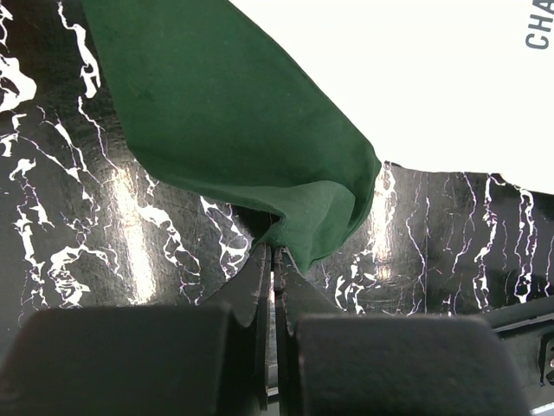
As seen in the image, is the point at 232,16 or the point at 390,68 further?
the point at 390,68

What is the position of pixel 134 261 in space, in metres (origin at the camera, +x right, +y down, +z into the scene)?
(-0.126, 0.044, 0.294)

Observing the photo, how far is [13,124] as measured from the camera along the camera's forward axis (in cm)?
25.3

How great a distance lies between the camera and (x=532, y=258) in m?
0.402

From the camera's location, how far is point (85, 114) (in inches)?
10.36

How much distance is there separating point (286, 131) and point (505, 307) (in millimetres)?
349

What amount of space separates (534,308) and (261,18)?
46.0 cm

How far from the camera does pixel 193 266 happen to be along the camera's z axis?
0.307 meters

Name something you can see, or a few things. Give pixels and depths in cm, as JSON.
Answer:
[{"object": "green sleeve", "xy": [226, 104], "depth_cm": 27.7}]

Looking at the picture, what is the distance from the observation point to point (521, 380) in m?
0.431

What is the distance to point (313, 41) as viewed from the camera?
288mm

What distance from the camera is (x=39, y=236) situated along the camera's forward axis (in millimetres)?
272

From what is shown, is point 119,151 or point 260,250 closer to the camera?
point 260,250

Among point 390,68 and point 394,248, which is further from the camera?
point 394,248

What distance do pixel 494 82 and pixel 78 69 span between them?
38.2cm

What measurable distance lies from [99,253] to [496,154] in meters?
0.402

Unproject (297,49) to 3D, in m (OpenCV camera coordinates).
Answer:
(0.016, -0.137, 0.286)

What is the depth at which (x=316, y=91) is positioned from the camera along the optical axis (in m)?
0.293
